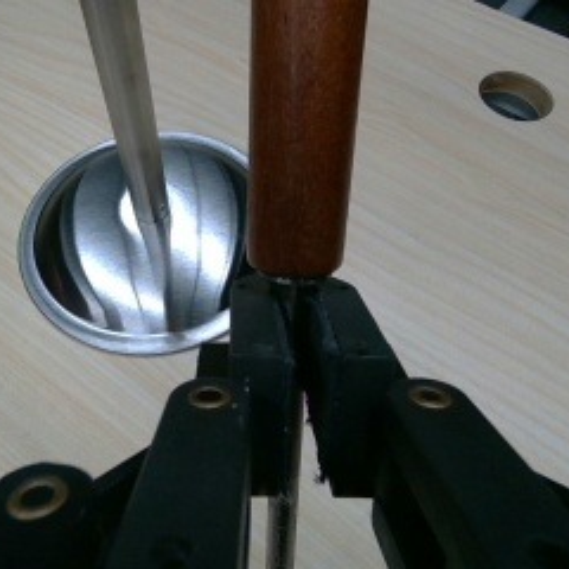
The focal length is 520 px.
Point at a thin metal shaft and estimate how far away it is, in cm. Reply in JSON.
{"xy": [110, 62], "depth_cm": 18.4}
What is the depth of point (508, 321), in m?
0.266
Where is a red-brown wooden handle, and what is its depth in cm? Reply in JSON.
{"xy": [309, 32], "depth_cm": 7.6}
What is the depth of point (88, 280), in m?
0.263
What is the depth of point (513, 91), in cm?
36.2
